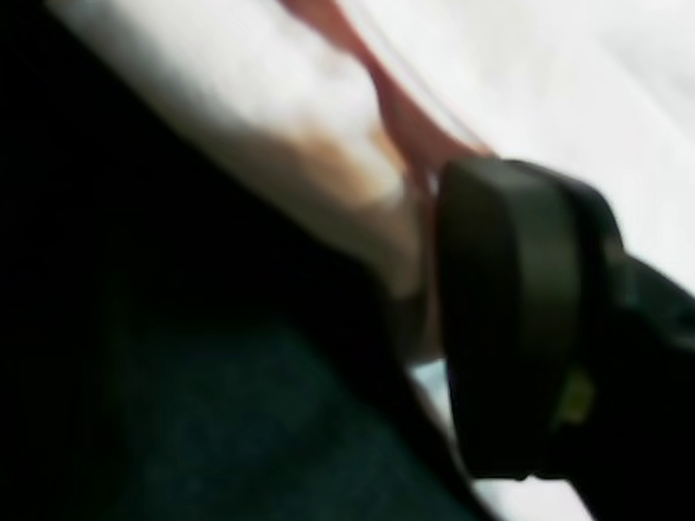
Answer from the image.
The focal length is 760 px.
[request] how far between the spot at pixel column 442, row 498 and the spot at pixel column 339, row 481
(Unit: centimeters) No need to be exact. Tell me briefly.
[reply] Just about 2 cm.
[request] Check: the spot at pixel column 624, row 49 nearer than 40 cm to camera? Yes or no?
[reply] Yes
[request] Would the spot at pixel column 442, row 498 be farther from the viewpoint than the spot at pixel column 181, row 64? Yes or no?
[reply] Yes
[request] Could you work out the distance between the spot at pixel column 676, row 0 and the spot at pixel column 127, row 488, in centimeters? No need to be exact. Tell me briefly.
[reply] approx 17 cm
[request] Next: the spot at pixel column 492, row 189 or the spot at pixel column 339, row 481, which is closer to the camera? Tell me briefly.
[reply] Closer: the spot at pixel column 492, row 189
